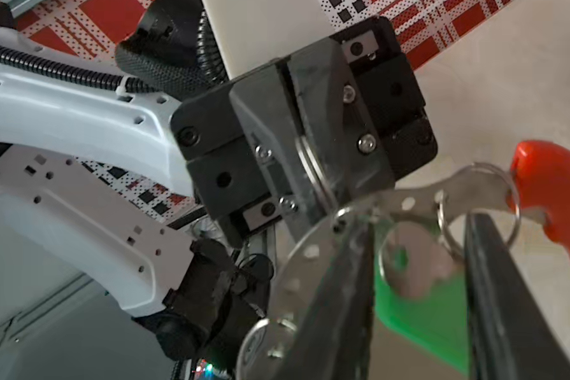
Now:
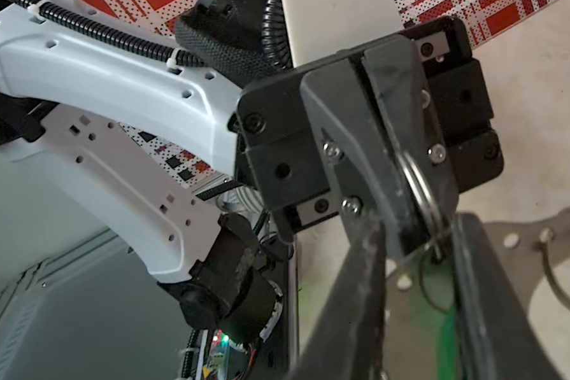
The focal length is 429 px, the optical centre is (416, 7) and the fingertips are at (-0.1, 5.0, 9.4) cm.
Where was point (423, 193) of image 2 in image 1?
[315, 171]
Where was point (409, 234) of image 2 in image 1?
[312, 209]
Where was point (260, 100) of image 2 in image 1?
[193, 113]
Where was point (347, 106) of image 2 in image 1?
[269, 108]
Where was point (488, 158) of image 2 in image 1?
[421, 143]
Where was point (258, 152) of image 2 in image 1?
[196, 164]
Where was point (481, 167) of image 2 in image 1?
[415, 152]
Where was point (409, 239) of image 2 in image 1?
[313, 214]
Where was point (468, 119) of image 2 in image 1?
[400, 109]
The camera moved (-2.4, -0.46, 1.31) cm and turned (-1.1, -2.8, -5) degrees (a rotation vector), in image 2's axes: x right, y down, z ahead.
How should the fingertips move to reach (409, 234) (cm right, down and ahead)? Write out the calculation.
In image 1: (312, 209)
Lens distortion: small
Without the rotation = (312, 209) rotated by (1.1, 2.8, 5) degrees = (318, 188)
Shift in x = 318 - 409 = -91 px
Pixels from centre = 318 - 416 = -98 px
Depth = (focal length * move right - pixels from centre * move ahead) / shift = (429 * (-2.4) - (-98) * 1.31) / (-91) = (-1029.6 - (-128.38)) / (-91) = -901.22 / (-91) = 9.9 cm
Right of the camera ~ -0.2 cm
Down from the camera ~ 4.9 cm
Offset = (right, down, depth) - fingertips = (-0.2, 4.9, 9.9) - (-0.1, 5.0, 9.4) = (-0.1, -0.1, 0.5) cm
Would the fingertips close on that exact spot? yes
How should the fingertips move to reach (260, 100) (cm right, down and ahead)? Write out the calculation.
In image 1: (193, 113)
Lens distortion: small
Without the rotation = (193, 113) rotated by (1.1, 2.8, 5) degrees = (212, 84)
Shift in x = 212 - 260 = -48 px
Pixels from centre = 212 - 416 = -204 px
Depth = (focal length * move right - pixels from centre * move ahead) / shift = (429 * (-2.4) - (-204) * 1.31) / (-48) = (-1029.6 - (-267.24)) / (-48) = -762.36 / (-48) = 15.9 cm
Right of the camera ~ -5.8 cm
Down from the camera ~ 3.2 cm
Offset = (right, down, depth) - fingertips = (-5.8, 3.2, 15.9) - (-0.1, 5.0, 9.4) = (-5.7, -1.8, 6.5) cm
Would the fingertips close on that exact spot? no
